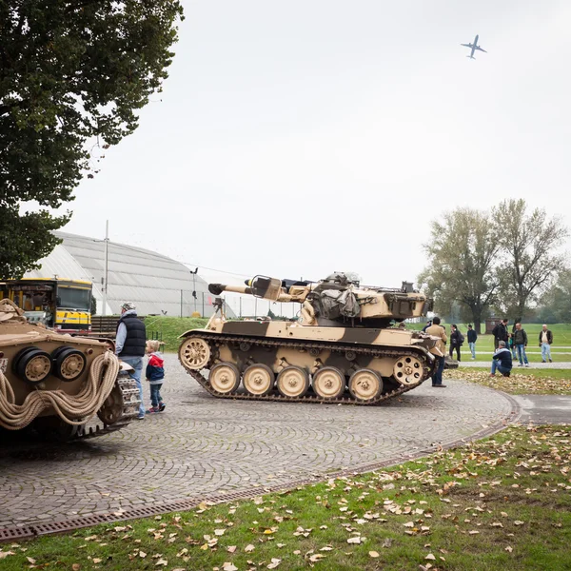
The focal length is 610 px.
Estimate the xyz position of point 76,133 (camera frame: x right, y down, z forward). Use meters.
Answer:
(-5.15, -3.74, 15.05)

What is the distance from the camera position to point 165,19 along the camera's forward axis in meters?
15.1

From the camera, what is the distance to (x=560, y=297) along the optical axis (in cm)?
5797

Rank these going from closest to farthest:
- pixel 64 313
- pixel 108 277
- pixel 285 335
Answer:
pixel 285 335, pixel 64 313, pixel 108 277

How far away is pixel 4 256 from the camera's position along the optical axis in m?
15.0

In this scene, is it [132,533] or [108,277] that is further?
[108,277]

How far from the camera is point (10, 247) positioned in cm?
1498

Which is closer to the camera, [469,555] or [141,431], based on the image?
[469,555]

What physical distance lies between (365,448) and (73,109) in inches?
436

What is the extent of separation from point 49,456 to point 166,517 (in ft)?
10.9

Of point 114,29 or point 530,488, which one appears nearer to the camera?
point 530,488

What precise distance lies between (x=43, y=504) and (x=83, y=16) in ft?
38.6

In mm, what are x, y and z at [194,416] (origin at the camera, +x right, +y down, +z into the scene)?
(-1711, 2463, 11500)

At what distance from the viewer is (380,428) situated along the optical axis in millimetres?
10414

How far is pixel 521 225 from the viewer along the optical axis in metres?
57.7

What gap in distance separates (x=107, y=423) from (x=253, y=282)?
7.67 metres

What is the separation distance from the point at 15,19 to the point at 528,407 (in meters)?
13.6

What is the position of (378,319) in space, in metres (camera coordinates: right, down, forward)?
(2.25, 0.82, 14.84)

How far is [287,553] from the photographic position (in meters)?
4.75

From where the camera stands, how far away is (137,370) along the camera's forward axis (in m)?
11.0

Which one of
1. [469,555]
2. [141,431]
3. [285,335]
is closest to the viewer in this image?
[469,555]

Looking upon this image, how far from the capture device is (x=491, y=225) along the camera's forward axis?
58719mm

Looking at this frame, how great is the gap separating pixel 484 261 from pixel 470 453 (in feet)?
174
